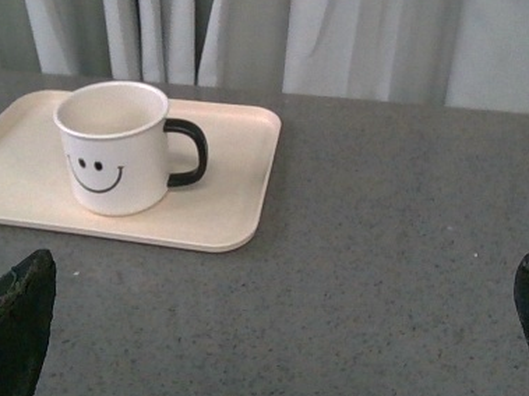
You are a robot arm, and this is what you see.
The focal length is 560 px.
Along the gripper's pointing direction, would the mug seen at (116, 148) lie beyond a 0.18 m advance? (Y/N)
Y
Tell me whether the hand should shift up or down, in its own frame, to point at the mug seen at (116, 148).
down
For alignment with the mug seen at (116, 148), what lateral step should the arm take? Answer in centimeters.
left 10.5
